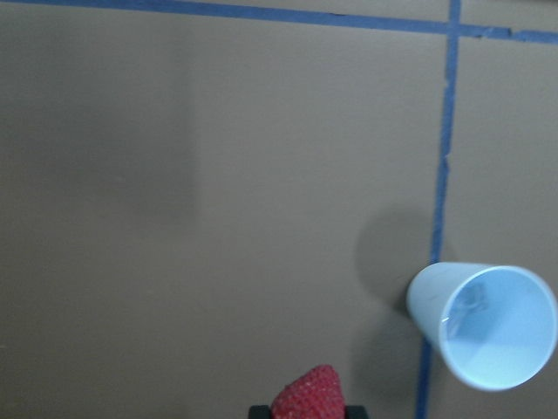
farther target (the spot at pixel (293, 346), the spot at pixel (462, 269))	the spot at pixel (293, 346)
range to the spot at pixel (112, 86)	31.3 centimeters
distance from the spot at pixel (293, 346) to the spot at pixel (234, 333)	4.8 centimeters
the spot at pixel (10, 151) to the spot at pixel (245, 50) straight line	19.7 centimeters
